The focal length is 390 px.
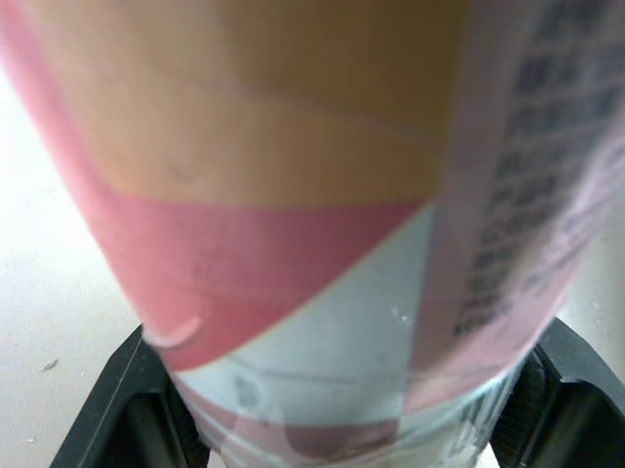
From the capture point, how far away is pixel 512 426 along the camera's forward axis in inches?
2.65

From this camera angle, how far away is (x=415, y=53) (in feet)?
0.15

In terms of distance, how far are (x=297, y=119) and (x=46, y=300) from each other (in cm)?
12.2

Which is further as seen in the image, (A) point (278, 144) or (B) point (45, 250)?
(B) point (45, 250)

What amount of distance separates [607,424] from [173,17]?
3.23 inches

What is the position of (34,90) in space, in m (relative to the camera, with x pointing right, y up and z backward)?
(-0.054, 0.028, -0.075)

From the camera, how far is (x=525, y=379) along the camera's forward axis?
0.07 meters

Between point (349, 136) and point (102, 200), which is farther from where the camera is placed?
point (102, 200)

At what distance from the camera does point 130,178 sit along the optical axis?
5.7 cm

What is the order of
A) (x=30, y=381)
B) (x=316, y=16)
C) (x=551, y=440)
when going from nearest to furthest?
(x=316, y=16)
(x=551, y=440)
(x=30, y=381)

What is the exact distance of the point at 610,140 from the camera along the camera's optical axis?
0.237ft

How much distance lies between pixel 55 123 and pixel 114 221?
1.15 inches

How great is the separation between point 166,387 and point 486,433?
2.23 inches

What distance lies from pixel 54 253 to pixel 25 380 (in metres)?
0.04

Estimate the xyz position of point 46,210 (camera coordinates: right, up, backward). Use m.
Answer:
(-0.097, 0.008, -0.140)

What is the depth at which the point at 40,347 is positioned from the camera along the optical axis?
0.12 metres

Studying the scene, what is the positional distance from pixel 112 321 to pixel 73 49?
0.09m

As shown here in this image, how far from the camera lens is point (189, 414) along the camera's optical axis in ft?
0.22

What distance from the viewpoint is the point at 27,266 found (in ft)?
0.43

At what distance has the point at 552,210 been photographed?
2.70 inches

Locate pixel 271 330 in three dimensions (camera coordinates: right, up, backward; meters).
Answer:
(-0.006, -0.014, -0.054)

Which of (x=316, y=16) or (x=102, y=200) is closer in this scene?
(x=316, y=16)

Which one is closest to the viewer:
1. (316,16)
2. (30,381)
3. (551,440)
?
(316,16)
